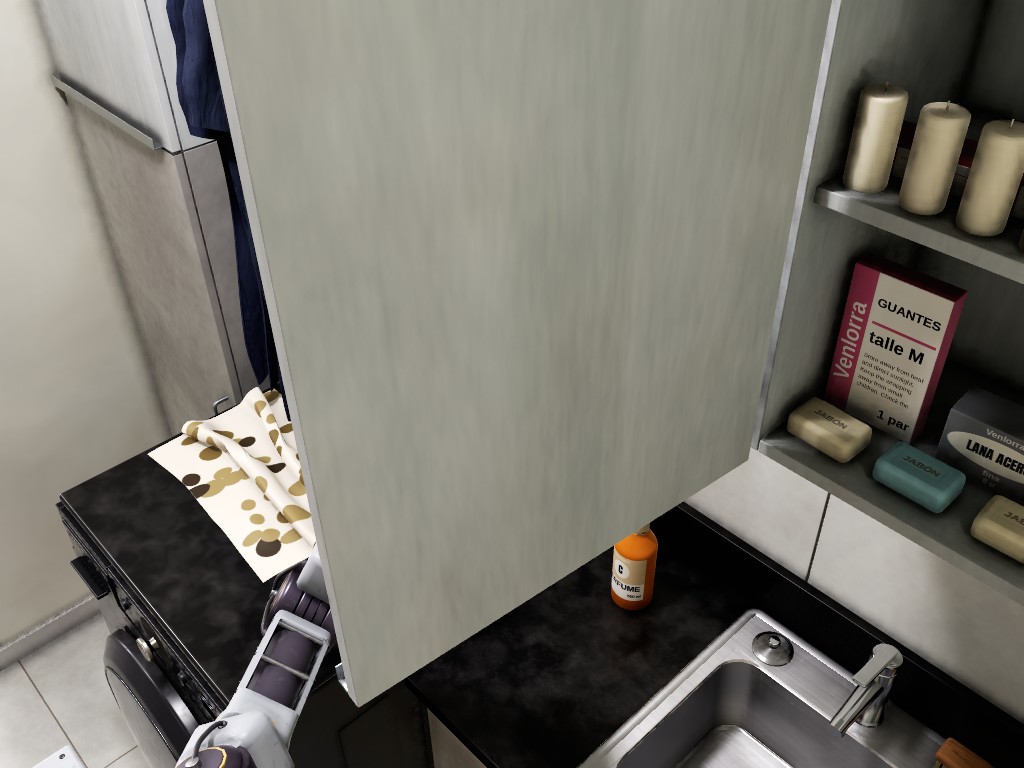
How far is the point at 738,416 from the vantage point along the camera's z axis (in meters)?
1.021

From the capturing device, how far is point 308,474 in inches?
26.69

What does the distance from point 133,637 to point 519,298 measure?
1386mm

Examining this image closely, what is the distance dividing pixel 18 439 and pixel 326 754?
1.274 metres

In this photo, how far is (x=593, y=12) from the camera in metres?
0.627

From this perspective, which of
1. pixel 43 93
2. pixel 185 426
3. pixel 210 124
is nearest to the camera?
pixel 210 124

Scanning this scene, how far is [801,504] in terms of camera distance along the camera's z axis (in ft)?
4.987

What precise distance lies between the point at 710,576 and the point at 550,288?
1.132m

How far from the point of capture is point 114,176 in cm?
205.5

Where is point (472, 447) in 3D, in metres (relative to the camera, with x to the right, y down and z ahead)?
(-0.031, 0.050, 0.769)

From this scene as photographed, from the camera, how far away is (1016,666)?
1.347 m

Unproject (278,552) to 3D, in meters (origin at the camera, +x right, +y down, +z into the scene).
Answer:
(-0.400, 0.289, 1.663)

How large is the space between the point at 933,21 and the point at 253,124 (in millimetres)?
703

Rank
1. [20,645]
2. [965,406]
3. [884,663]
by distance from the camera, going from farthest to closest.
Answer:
[20,645] → [884,663] → [965,406]

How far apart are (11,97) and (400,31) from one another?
5.845ft

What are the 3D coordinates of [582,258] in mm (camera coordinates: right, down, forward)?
(54, -96, 740)

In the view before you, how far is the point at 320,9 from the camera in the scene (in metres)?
0.510

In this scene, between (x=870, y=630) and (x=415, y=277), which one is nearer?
(x=415, y=277)

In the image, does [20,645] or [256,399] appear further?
[20,645]

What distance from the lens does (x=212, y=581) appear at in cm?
161.7

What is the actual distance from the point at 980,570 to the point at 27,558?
2345 millimetres

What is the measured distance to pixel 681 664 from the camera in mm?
1592

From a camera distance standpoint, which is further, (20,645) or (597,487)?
(20,645)
